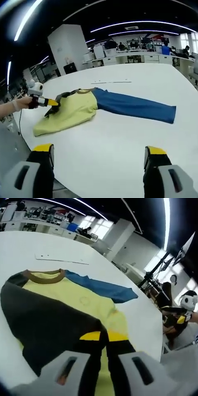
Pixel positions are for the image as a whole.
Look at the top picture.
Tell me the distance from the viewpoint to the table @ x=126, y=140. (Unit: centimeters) roughly 19.5 cm
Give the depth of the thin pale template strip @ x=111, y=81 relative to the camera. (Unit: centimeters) roughly 54.8 cm
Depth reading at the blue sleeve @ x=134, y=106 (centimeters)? roughly 28.0 cm
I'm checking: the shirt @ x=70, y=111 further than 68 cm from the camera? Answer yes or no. no
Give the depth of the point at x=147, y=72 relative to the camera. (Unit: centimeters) roughly 54.4 cm
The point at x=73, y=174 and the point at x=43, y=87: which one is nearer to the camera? the point at x=73, y=174
